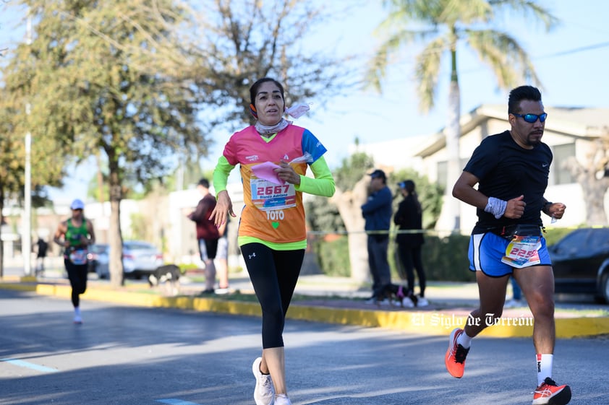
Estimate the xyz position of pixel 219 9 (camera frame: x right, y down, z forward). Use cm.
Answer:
(-153, -349, 1581)

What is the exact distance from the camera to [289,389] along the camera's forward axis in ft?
21.2

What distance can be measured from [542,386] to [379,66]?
1205cm

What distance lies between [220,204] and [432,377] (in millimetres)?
2679

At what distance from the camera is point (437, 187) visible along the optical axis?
35.5 metres

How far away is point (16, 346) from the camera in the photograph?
9.81m

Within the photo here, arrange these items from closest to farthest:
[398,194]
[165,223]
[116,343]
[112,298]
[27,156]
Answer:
[116,343] → [112,298] → [27,156] → [398,194] → [165,223]

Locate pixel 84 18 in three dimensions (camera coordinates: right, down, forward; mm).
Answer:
(-4898, -4102, 19547)

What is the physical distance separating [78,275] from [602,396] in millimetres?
8808

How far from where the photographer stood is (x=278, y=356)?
5176 millimetres

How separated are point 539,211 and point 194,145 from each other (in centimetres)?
1701

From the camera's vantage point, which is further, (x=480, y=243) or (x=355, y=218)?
(x=355, y=218)

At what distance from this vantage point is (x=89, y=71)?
19406mm

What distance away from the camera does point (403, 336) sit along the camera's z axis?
10.8 meters

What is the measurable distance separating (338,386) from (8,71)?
16.7 meters

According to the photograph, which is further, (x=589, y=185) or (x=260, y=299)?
(x=589, y=185)

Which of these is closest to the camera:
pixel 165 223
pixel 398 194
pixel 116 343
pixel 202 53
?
pixel 116 343

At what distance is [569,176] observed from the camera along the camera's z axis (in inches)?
1185

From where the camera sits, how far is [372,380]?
6914 mm

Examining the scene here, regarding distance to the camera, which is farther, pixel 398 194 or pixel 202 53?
pixel 398 194

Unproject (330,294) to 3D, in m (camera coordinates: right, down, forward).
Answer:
(0.57, 2.07, 19.66)

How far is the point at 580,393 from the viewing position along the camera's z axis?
19.7 feet

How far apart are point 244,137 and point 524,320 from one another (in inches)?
242
